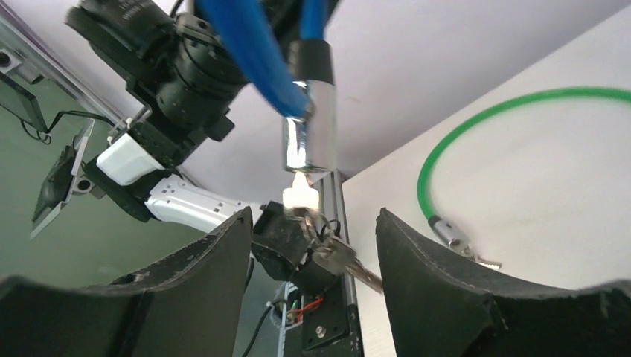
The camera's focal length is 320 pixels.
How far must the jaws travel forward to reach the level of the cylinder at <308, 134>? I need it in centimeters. 1.9
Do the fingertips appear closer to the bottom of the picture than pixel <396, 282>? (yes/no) No.
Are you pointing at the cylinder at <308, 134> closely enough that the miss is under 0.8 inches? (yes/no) No.
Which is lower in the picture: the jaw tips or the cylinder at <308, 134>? The jaw tips.
